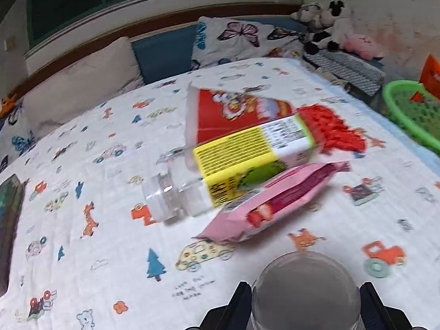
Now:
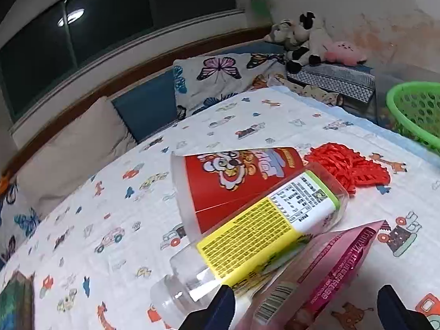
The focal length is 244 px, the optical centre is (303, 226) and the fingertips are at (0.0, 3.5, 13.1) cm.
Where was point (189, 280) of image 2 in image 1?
[179, 177]
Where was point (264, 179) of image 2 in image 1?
[258, 118]
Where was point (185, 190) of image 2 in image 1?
[193, 113]
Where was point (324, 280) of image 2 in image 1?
[287, 191]
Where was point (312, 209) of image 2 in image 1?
[291, 142]
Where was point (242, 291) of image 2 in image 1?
[219, 202]
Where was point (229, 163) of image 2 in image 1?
[235, 99]
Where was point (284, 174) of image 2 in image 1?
[275, 117]
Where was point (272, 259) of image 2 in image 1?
[249, 173]
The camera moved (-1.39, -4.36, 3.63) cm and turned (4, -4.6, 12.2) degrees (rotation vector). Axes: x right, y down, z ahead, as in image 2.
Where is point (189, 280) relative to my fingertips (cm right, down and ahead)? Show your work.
In image 1: (179, 177)
Lens distortion: too large to triangulate
Depth ≈ 14.2 cm
Right of the camera ≈ -7.4 cm
Down from the camera ≈ 3.5 cm
From the fingertips = (right, down, depth) - fingertips = (-7.4, 3.5, 14.2) - (0.0, 3.5, 13.1) = (-7.4, 0.0, 1.1) cm
Between the fingers? no
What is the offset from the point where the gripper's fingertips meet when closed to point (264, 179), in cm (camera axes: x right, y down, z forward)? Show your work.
In image 1: (258, 118)
Lens distortion: too large to triangulate
Depth ≈ 20.0 cm
Right of the camera ≈ -3.3 cm
Down from the camera ≈ -4.0 cm
From the fingertips = (right, down, depth) - fingertips = (-3.3, -4.0, 20.0) - (0.0, 3.5, 13.1) = (-3.3, -7.5, 6.9) cm
Between the fingers? no
